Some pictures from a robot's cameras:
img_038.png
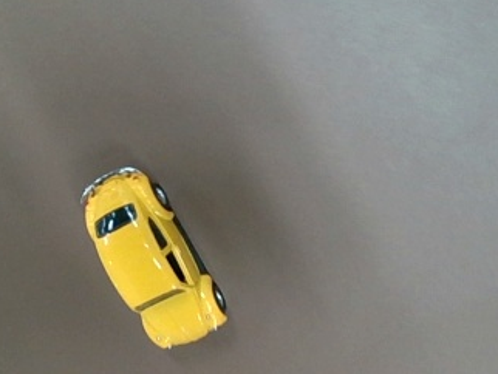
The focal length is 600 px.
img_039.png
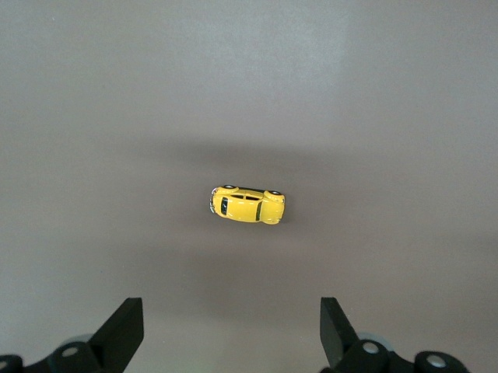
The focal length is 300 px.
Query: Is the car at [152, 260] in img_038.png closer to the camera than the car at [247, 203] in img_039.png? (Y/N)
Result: Y
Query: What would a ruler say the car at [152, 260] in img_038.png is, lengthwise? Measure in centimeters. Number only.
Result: 10.7
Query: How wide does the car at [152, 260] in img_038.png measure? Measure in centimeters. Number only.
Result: 5.1
